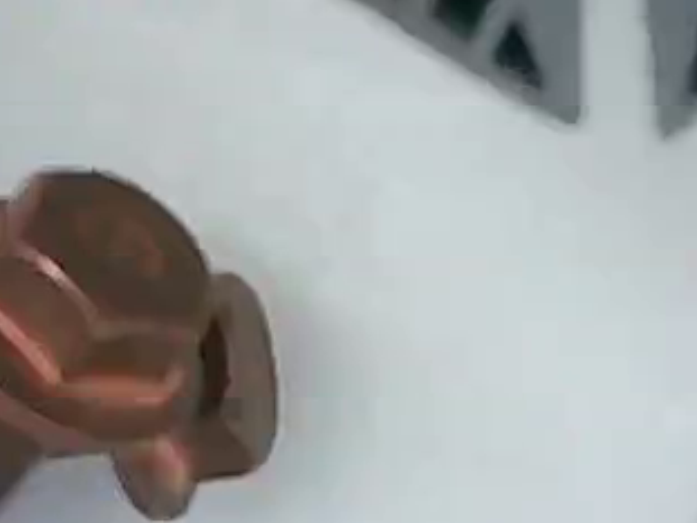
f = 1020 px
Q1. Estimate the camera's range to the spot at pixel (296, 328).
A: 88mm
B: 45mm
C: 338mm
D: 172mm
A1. D: 172mm

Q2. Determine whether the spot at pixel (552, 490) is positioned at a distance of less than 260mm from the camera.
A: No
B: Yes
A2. B: Yes

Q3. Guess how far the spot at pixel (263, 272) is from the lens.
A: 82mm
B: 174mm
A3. B: 174mm

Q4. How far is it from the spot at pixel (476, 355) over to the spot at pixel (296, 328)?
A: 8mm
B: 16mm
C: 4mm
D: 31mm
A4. D: 31mm

